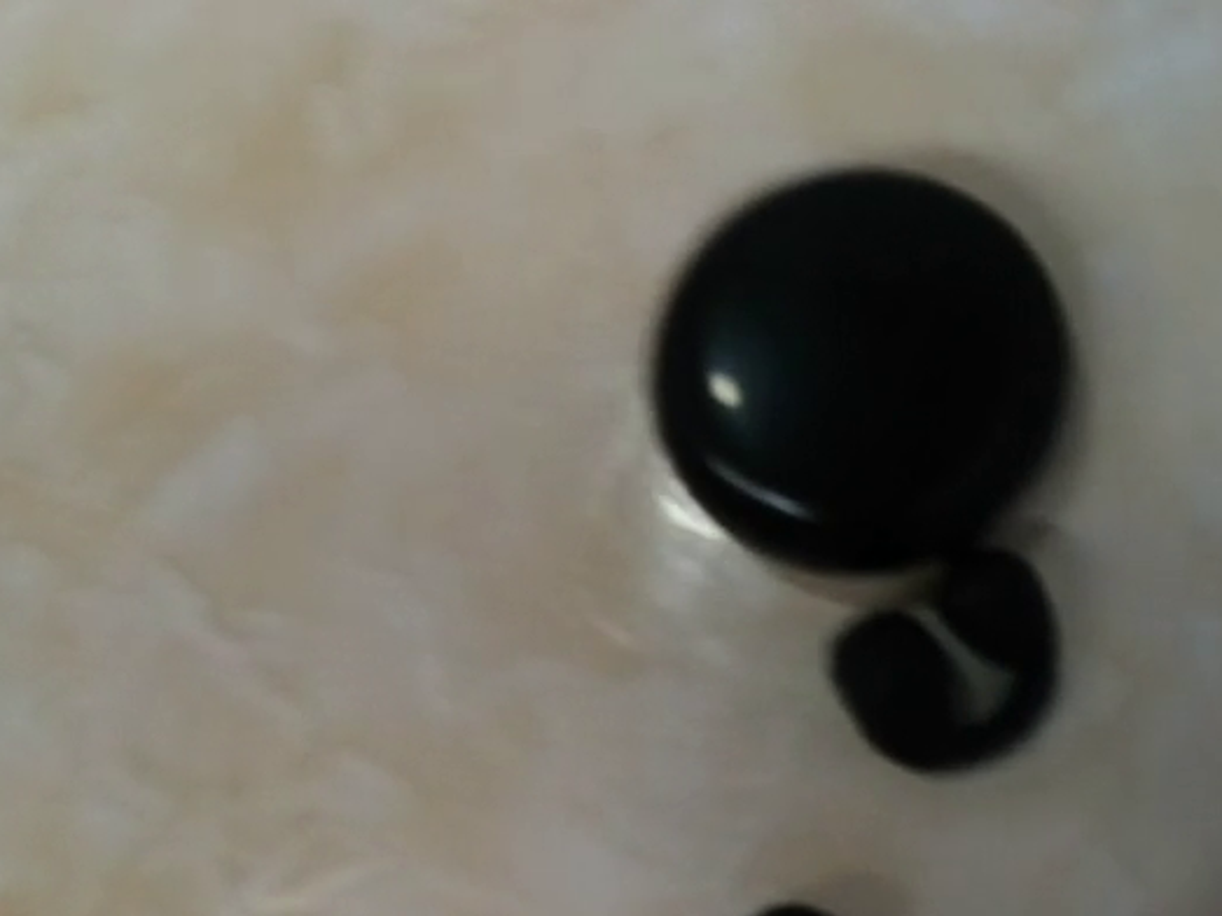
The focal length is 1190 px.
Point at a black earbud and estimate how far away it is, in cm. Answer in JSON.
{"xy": [900, 676], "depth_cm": 13.4}
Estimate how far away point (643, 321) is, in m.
0.161
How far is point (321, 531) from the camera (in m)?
0.173
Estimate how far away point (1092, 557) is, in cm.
13.6
